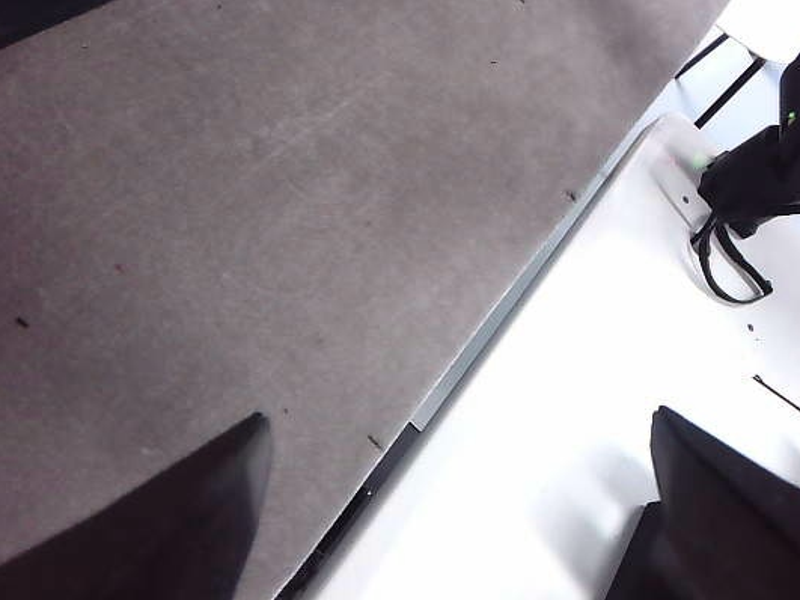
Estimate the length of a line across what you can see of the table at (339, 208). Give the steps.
Real size ≈ 25.2 cm
Opposite edges: (86, 15), (481, 317)
Size in the image = √((481 − 86)² + (317 − 15)²) = 497 px
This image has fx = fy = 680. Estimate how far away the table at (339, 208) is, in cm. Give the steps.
Depth = focal length × real size ÷ size in the image = 680 × 25.2 ÷ 497 = 34.5 cm
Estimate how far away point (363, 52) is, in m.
0.414
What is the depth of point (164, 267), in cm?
31.1
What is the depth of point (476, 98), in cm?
44.7
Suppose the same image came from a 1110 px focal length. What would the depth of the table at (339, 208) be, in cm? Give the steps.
Depth = focal length × real size ÷ size in the image = 1110 × 25.2 ÷ 497 = 56.3 cm
